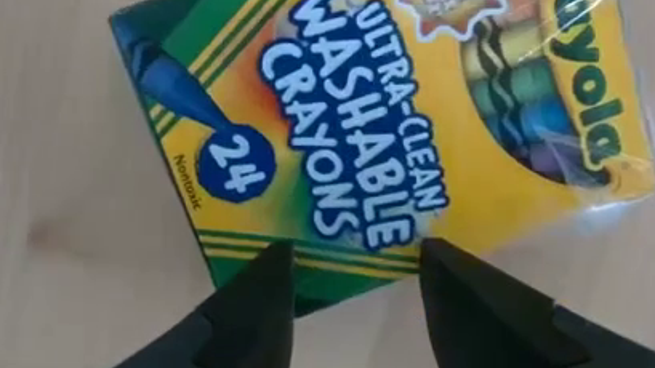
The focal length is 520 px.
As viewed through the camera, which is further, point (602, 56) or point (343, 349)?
point (343, 349)

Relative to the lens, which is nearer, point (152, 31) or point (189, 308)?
point (152, 31)

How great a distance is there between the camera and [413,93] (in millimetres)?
111

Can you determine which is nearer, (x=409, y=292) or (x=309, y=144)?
(x=309, y=144)

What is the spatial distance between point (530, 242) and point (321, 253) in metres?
0.063

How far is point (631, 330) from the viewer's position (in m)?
0.150

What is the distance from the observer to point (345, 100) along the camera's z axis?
4.34 inches

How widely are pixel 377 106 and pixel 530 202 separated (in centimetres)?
4.0

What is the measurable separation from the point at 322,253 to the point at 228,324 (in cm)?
4.5

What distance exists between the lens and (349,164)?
112 mm

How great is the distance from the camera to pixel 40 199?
12.5 cm

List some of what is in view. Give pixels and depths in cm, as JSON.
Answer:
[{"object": "crayon box", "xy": [386, 98], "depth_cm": 11.1}]

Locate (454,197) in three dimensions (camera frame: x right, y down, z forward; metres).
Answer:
(0.027, 0.003, 0.114)

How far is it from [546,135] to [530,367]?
0.061 m

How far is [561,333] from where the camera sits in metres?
0.068

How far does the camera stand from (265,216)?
0.364 feet

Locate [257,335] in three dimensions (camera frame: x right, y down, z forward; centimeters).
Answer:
(-0.9, 1.9, 6.6)

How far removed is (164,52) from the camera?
0.348 feet
